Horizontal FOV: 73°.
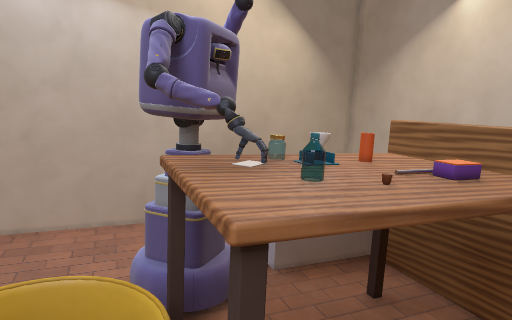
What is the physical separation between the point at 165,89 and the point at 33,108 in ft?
5.655

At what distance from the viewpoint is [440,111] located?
2.575 m

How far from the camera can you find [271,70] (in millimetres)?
3095

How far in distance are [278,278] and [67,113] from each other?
188.5cm

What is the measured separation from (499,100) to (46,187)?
10.335 ft

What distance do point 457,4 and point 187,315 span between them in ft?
8.718

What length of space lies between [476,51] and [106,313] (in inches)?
103.24

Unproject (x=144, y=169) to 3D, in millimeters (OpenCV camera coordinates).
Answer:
(-900, 77, 2787)

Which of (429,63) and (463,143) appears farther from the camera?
(429,63)

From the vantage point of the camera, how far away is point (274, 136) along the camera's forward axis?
53.57 inches

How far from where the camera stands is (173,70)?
151.9 centimetres

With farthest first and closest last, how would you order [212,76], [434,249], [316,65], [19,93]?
[316,65] > [19,93] > [434,249] > [212,76]

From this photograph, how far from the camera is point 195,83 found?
1.498 m

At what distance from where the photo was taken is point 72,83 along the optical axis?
2.492 metres

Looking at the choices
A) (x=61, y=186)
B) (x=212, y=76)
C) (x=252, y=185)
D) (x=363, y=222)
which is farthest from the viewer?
(x=61, y=186)

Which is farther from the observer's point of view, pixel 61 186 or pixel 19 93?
pixel 61 186

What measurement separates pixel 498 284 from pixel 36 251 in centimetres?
263.2

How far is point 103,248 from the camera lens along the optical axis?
91.43 inches

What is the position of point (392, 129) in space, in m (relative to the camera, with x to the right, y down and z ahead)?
(0.878, -0.196, 2.221)

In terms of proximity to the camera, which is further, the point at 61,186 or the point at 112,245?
the point at 61,186

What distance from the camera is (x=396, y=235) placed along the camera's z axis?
220.4 cm

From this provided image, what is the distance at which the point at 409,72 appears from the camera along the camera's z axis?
2.830m

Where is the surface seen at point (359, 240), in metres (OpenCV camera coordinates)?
(0.707, 0.550, 2.360)
